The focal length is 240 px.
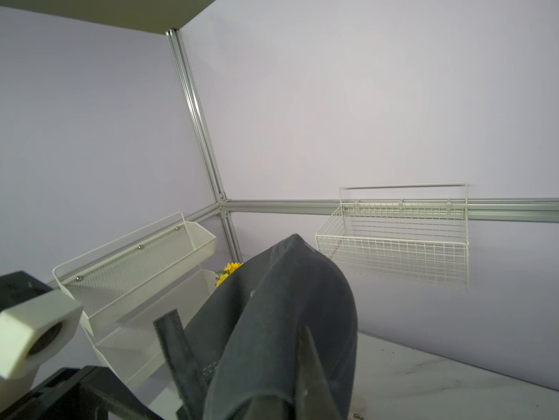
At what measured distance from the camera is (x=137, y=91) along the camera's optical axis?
67.8 centimetres

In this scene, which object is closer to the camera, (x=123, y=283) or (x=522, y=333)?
(x=522, y=333)

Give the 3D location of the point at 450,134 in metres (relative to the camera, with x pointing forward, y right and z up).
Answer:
(0.431, 0.329, 0.134)

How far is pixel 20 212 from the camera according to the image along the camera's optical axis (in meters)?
0.511

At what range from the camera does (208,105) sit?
779mm

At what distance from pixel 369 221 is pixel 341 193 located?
0.095 meters

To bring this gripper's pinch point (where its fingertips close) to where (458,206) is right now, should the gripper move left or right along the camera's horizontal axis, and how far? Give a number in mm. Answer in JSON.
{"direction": "right", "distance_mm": 354}

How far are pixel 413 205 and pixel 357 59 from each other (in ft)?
1.027

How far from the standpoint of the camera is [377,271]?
63.1cm

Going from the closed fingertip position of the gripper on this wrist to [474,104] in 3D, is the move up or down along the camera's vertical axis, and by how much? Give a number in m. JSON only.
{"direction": "up", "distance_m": 0.222}

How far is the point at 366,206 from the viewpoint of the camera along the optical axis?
569 mm

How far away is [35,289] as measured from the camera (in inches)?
5.66

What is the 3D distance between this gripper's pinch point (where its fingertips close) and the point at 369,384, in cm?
63.7

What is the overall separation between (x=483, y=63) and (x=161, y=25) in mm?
798

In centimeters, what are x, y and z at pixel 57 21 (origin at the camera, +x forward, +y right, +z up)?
(54.3, -50.1, 39.6)

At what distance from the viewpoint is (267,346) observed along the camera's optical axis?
0.236 ft

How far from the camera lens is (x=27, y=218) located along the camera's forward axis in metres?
0.519

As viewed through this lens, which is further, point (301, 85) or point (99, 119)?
point (99, 119)

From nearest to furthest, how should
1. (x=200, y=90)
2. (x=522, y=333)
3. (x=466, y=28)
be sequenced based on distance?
(x=466, y=28) < (x=522, y=333) < (x=200, y=90)

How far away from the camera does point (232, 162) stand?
81.0cm

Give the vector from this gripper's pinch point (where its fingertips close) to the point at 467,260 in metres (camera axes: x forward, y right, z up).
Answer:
(0.244, 0.277, -0.021)

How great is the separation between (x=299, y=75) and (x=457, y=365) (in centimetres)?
76.7

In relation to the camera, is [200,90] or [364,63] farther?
[200,90]

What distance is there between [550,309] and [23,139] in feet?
3.669

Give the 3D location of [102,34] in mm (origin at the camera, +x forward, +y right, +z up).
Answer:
(609, -451, 417)

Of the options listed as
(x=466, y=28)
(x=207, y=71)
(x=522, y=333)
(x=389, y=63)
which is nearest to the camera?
(x=466, y=28)

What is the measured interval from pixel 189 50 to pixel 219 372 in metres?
0.882
